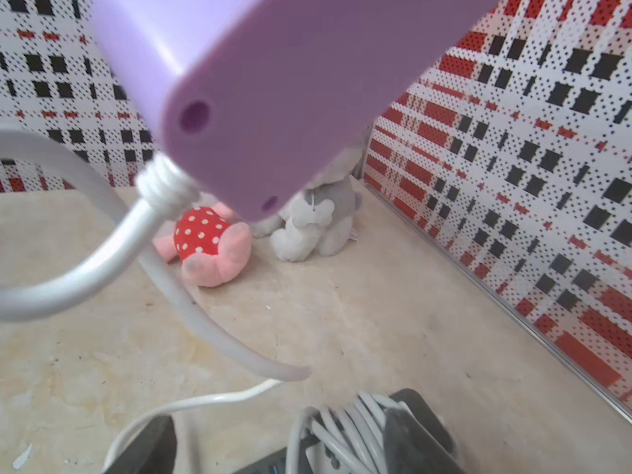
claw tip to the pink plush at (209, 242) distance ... 29.9 cm
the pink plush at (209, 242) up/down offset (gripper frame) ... down by 5.9 cm
